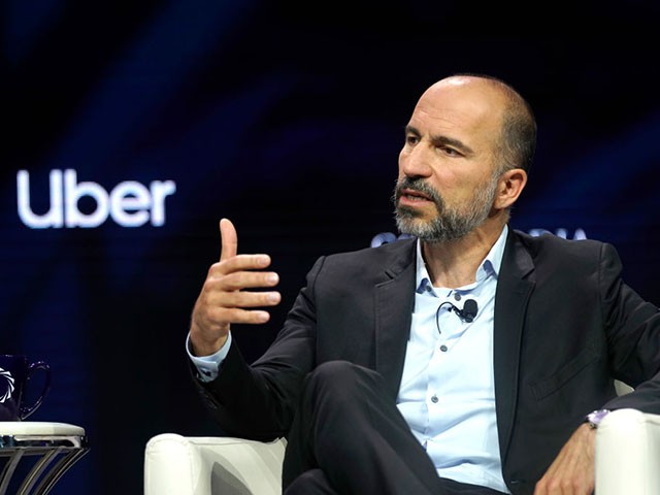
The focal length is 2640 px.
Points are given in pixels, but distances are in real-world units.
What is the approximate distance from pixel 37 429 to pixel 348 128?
304 centimetres

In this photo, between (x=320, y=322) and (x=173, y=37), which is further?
(x=173, y=37)

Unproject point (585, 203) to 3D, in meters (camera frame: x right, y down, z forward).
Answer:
(0.79, -0.13, 8.12)

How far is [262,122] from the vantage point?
819 centimetres

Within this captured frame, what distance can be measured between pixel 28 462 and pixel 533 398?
3.54m

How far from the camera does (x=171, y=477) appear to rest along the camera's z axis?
4.66 m

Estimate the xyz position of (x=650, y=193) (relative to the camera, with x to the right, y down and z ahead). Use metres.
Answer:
(0.98, -0.17, 8.09)

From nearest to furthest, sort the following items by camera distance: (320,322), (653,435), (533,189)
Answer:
1. (653,435)
2. (320,322)
3. (533,189)

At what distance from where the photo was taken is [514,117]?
5578 mm

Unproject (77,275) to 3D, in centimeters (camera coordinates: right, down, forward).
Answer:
(-79, 9, 828)

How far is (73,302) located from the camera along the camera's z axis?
8289 millimetres

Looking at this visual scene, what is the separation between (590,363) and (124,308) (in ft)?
11.0

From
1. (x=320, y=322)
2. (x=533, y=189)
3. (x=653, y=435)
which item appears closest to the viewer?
(x=653, y=435)

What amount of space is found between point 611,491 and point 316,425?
21.1 inches

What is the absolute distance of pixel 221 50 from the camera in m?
8.20

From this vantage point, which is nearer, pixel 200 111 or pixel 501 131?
pixel 501 131

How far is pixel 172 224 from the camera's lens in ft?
27.0

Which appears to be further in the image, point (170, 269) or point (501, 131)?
point (170, 269)

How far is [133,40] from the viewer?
827cm

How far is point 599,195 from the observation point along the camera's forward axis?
8117 millimetres

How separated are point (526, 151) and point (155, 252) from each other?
9.01 feet

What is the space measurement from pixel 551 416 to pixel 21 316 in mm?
3489

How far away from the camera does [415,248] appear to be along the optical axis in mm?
5648
